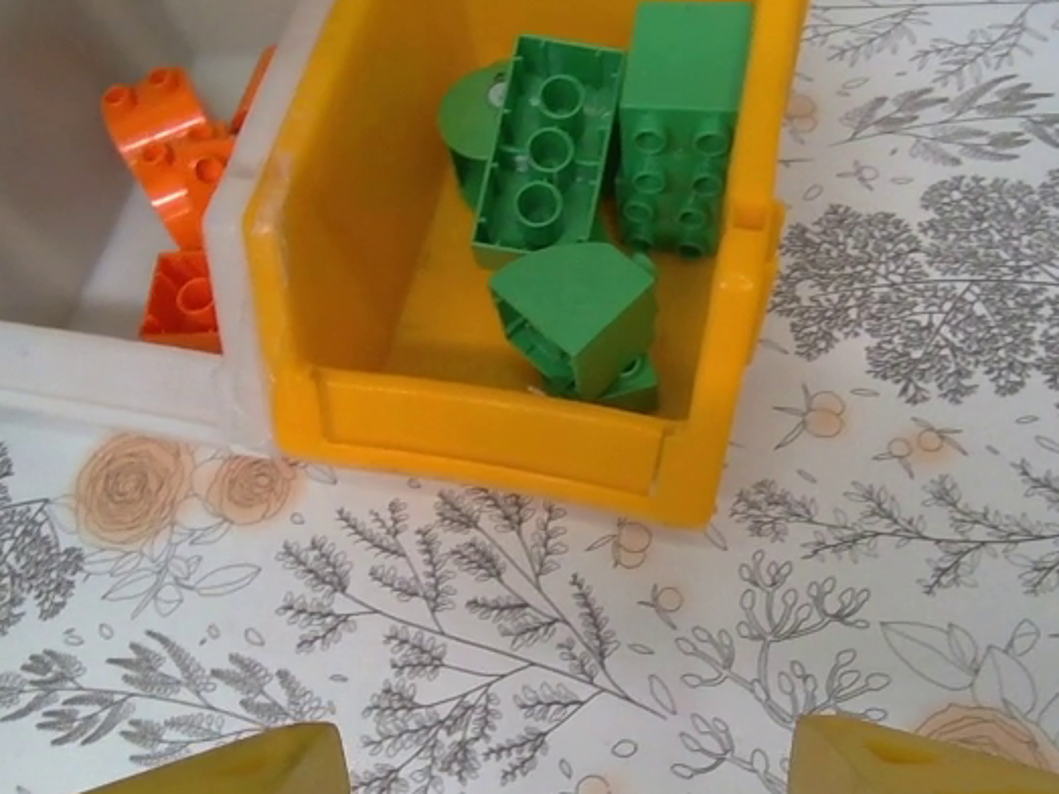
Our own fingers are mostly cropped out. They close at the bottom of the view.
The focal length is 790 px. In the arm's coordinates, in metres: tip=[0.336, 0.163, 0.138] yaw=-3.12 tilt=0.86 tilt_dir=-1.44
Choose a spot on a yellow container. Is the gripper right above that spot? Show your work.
Yellow container: at (371, 410)
Where the gripper would land: (626, 778)
Gap right in the picture ≈ -0.059 m
Gap up in the picture ≈ 0.089 m
Picture right, in the arm's axes = (cos(yaw), sin(yaw)) = (cos(-3.12), sin(-3.12)) = (-1.000, -0.022)
Picture up, in the arm's axes = (-sin(yaw), cos(yaw)) = (0.022, -1.000)
Move = gap right × picture right + gap up × picture up = -0.059 × (-1.000, -0.022) + 0.089 × (0.022, -1.000) = (0.061, -0.088) m
Goal = tip + move = (0.336, 0.163) + (0.061, -0.088) = (0.397, 0.075) m
Distance to move = √(0.061² + (-0.088)²) = 0.107 m
Lined up (within 0.02 m)? 0.107 ≥ 0.02, so no
